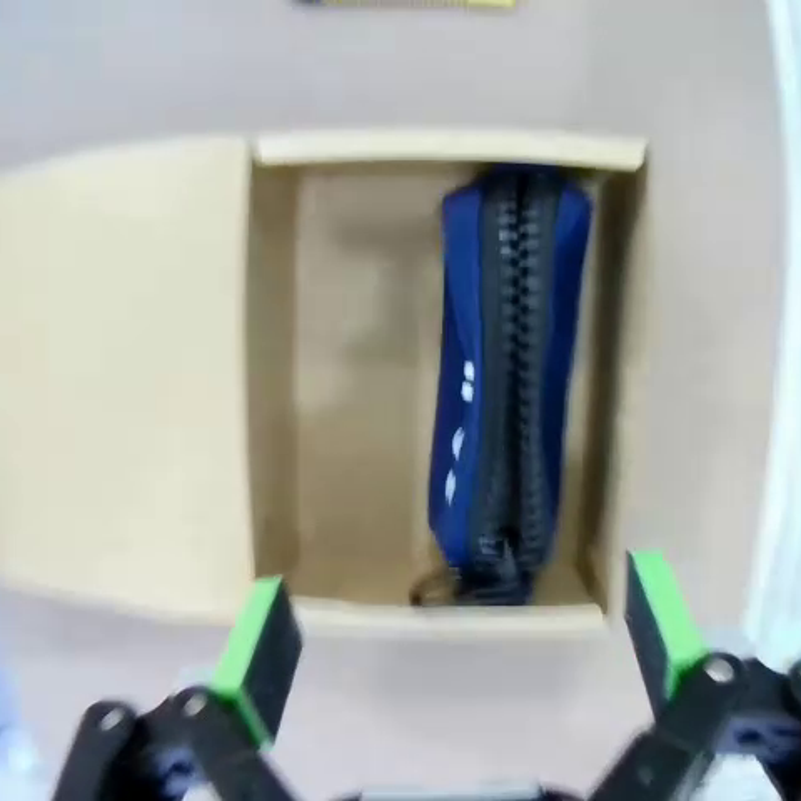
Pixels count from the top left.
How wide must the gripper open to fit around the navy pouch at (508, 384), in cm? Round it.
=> 6 cm
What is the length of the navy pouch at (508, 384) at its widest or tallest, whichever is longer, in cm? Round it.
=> 21 cm
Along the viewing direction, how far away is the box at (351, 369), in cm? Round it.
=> 35 cm
